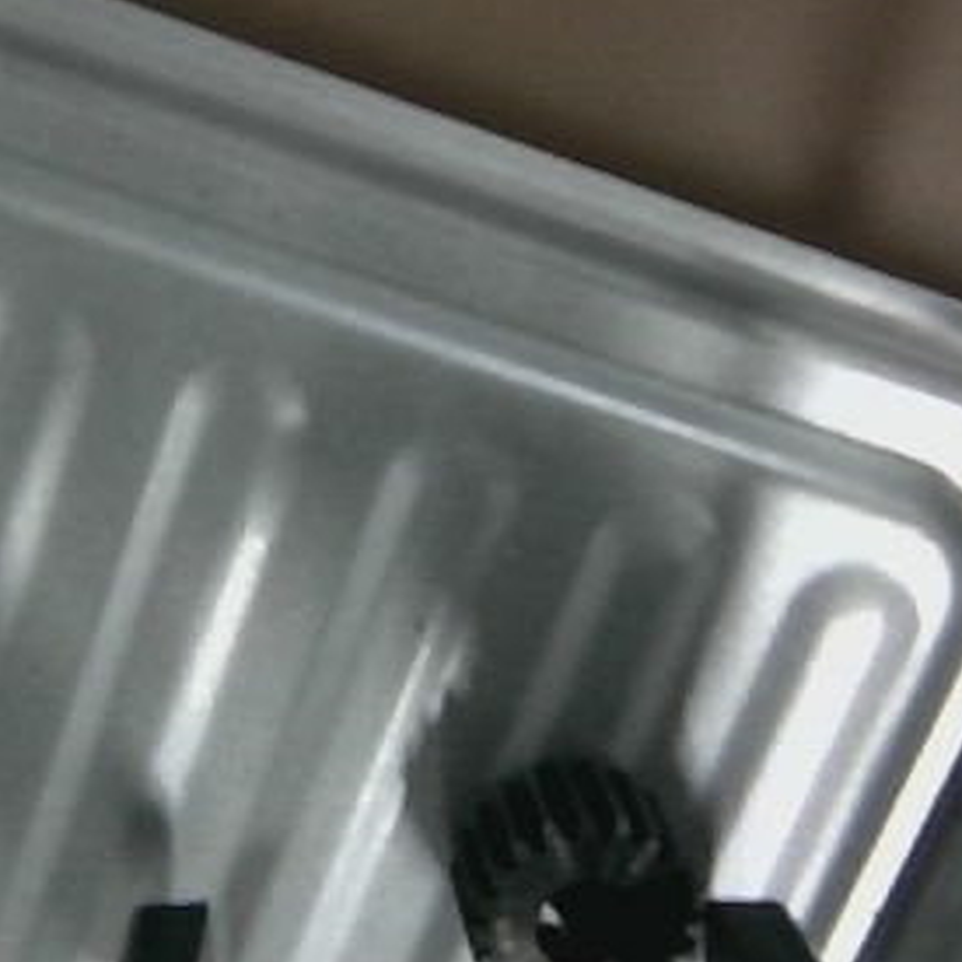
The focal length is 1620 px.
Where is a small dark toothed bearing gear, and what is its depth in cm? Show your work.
Location: (575, 883)
Opposite edges: (470, 937), (672, 842)
Size in the image = sqrt((672 - 470)^2 + (937 - 842)^2) = 223 px
Real size: about 2.0 cm
Depth = focal length * real size / size in the image = 1620 * 2.0 / 223 = 14.5 cm
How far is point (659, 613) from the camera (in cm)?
15.0
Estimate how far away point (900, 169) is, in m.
0.14
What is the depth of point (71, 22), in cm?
12.6
